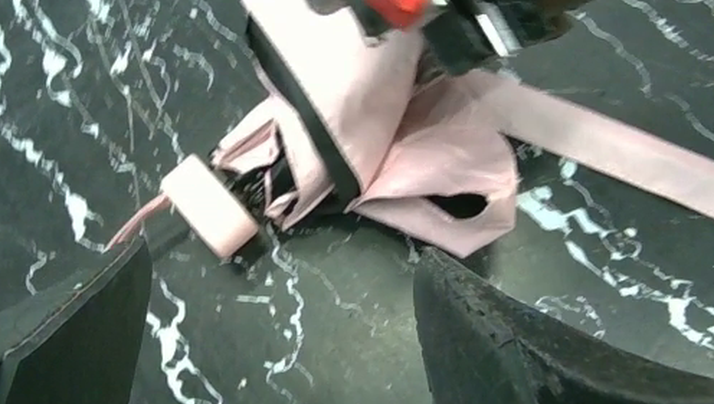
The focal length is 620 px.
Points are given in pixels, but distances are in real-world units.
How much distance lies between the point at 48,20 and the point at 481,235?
12.32 inches

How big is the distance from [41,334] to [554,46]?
322 mm

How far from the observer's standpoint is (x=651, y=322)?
297 millimetres

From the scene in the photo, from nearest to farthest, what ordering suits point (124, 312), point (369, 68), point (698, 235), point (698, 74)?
1. point (124, 312)
2. point (369, 68)
3. point (698, 235)
4. point (698, 74)

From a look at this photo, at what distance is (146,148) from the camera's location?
0.35m

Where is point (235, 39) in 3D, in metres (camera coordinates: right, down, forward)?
(-0.075, -0.100, 0.372)

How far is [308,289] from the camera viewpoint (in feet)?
1.04

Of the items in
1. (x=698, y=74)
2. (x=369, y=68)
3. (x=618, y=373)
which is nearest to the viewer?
(x=618, y=373)

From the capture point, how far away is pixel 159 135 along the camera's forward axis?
0.35 metres

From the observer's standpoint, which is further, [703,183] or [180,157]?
[180,157]

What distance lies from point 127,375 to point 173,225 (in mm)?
214

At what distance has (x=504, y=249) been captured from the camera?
314 mm

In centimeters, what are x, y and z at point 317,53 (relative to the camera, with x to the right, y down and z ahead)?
(-1.9, -6.9, 28.6)

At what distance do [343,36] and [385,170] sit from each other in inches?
2.60

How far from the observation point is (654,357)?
29.2 centimetres

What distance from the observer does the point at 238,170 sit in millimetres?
314

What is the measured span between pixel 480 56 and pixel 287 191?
5.28 inches

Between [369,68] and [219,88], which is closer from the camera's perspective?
[369,68]

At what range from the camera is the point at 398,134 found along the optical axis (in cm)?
31.3

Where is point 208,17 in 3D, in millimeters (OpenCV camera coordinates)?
(-94, -116, 380)

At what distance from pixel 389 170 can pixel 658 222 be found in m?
0.13

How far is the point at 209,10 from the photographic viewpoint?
38.1 centimetres
